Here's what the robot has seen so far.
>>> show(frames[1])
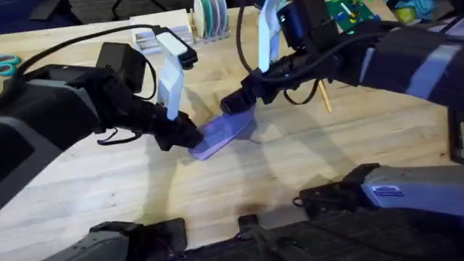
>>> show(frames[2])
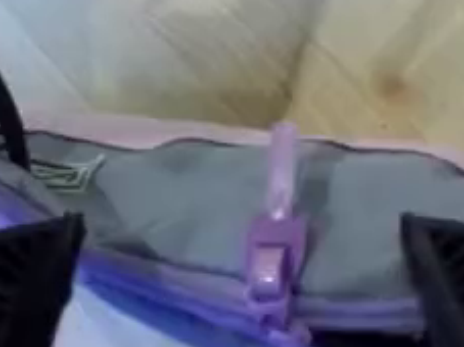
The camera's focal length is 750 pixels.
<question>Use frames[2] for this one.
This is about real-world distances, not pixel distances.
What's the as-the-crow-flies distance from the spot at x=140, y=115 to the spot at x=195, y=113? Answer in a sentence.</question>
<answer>The straight-line distance between the spot at x=140, y=115 and the spot at x=195, y=113 is 2.8 centimeters.</answer>
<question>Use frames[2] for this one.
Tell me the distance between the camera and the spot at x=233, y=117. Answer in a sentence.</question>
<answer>Relative to the camera, the spot at x=233, y=117 sits at a depth of 31.6 centimeters.</answer>
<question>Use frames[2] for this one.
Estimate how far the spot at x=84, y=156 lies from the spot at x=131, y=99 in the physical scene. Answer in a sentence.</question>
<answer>The direct distance between the spot at x=131, y=99 and the spot at x=84, y=156 works out to 6.0 centimeters.</answer>
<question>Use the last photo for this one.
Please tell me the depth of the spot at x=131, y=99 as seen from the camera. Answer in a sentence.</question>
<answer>The z-distance from the camera to the spot at x=131, y=99 is 33.8 centimeters.</answer>
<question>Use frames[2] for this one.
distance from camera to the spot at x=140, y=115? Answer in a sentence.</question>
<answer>The distance between the lens and the spot at x=140, y=115 is 33.6 centimeters.</answer>
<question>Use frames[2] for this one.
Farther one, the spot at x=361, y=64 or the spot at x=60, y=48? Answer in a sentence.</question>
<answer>Of the spot at x=361, y=64 and the spot at x=60, y=48, the more remote from the camera is the spot at x=60, y=48.</answer>
